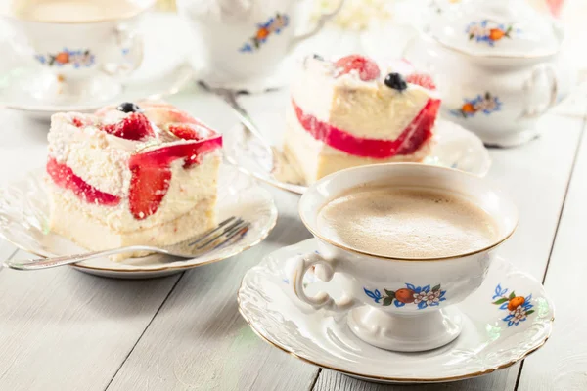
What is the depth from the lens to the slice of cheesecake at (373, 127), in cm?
112.2
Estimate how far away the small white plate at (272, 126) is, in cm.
114.0
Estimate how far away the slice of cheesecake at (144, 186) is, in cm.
102.3
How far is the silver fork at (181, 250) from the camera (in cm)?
101.9
